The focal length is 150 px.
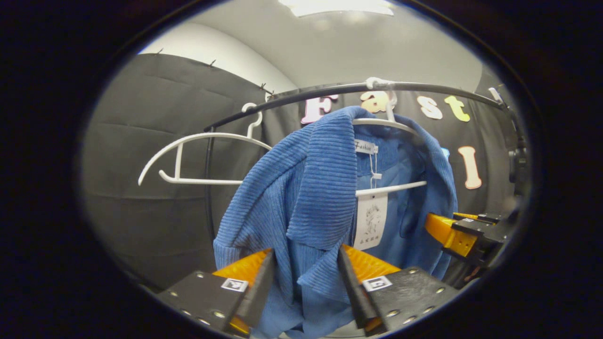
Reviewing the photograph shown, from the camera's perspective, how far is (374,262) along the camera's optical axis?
80mm

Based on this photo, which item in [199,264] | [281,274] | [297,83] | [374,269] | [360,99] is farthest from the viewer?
[297,83]

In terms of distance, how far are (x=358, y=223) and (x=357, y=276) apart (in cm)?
9.8

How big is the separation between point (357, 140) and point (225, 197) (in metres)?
0.885

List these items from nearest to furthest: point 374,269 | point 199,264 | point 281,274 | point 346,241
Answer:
point 374,269 < point 281,274 < point 346,241 < point 199,264

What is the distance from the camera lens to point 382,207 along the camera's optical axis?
0.553 ft

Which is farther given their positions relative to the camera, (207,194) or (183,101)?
(183,101)

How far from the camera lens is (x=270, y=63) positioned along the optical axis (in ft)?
5.269

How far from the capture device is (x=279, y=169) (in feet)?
0.399

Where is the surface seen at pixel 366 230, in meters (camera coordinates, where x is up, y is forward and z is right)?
(-0.085, 0.162, 0.081)

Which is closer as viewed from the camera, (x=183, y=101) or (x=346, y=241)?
(x=346, y=241)

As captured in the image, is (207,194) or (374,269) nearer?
(374,269)

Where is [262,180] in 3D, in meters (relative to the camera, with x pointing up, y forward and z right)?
(-0.008, 0.120, -0.032)

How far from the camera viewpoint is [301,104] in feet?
3.378

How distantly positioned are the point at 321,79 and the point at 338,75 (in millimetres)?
324

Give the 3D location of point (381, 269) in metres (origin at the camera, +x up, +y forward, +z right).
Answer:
(-0.074, 0.069, 0.053)

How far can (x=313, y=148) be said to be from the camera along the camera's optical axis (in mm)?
104

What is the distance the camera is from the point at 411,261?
15.3cm

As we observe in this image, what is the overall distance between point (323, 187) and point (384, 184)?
12.0cm

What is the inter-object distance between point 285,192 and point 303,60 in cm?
242.2

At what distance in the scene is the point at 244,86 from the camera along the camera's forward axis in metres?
0.986

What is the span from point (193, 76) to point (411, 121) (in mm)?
1171

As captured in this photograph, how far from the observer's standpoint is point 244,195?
11.8 centimetres
